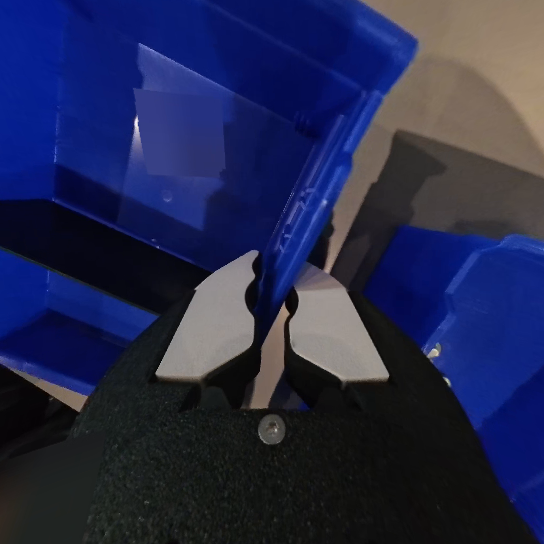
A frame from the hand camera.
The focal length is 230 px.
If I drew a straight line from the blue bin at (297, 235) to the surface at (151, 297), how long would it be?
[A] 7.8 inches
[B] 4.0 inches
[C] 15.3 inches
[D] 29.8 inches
B
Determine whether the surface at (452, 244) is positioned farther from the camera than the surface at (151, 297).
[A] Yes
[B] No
B
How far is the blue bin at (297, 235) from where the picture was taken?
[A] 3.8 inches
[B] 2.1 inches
A
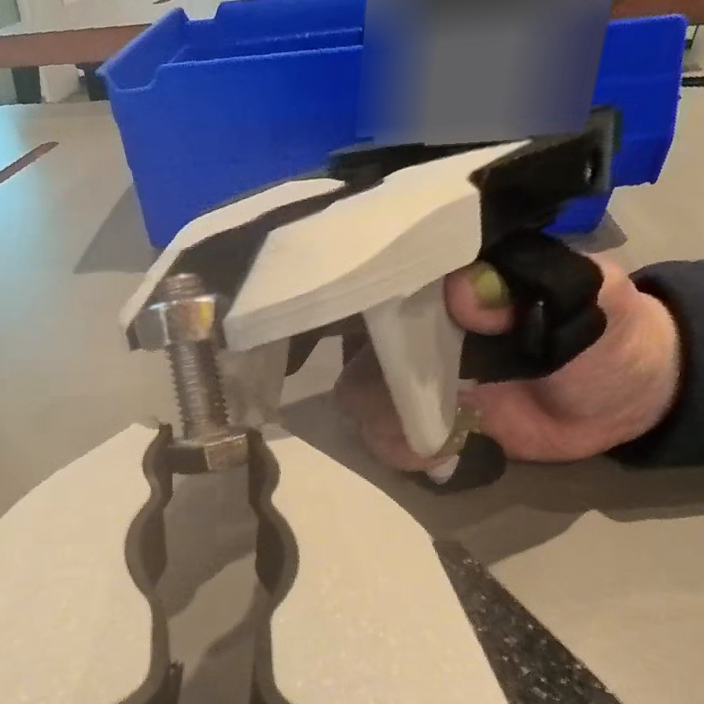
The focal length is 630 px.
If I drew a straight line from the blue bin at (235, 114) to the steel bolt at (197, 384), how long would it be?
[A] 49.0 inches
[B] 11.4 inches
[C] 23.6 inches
B
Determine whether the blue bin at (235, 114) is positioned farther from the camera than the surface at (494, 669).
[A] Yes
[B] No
A
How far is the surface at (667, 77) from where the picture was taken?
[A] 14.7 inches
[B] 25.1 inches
A
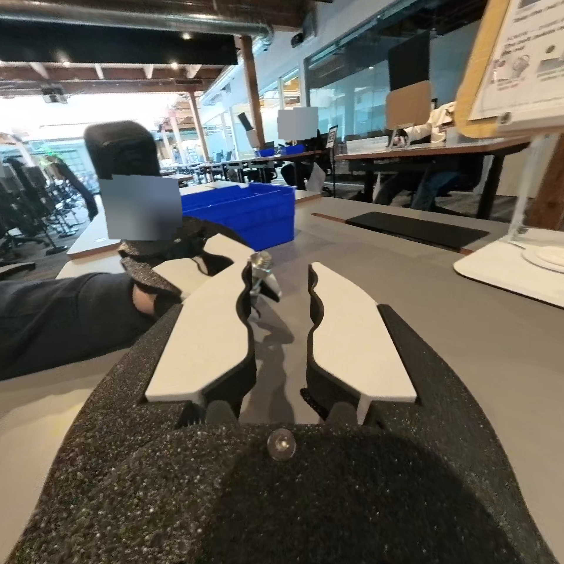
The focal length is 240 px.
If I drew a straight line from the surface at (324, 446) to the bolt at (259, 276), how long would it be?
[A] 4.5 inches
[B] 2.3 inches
A
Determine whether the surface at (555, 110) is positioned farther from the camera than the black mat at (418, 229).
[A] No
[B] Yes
A
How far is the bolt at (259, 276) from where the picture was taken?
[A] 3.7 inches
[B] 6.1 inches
B
